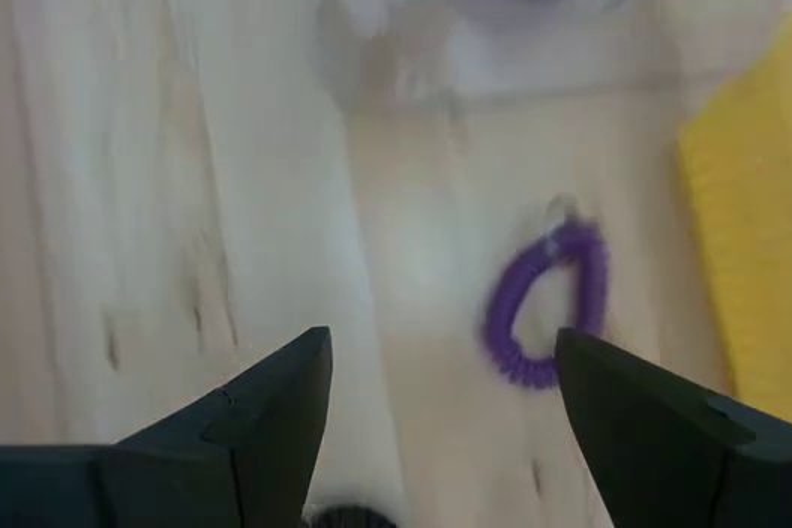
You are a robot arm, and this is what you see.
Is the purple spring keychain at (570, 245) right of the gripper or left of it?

right

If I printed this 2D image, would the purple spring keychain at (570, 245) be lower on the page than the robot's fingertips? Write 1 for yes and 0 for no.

0

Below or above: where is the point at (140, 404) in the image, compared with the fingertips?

below

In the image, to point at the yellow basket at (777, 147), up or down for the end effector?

up

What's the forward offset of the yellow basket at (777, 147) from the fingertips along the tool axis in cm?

3.9

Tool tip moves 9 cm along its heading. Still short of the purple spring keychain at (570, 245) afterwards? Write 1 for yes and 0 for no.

0

